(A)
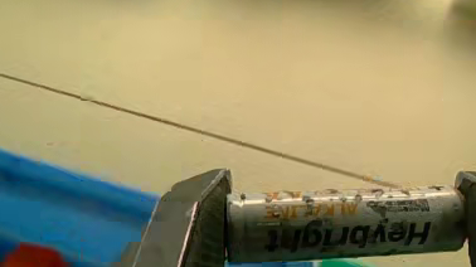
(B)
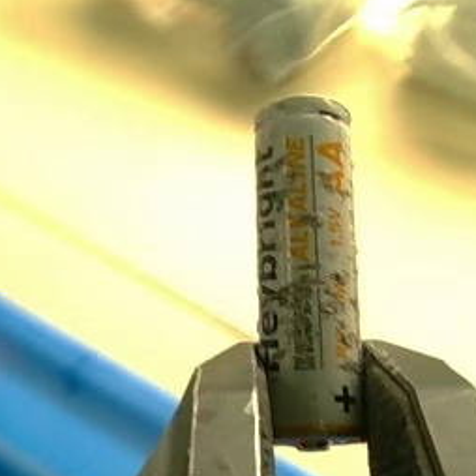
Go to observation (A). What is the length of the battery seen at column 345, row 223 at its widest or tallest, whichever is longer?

Approximately 46 mm.

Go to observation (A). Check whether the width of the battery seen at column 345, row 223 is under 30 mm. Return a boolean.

True

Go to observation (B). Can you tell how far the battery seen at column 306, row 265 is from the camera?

Approximately 97 mm.

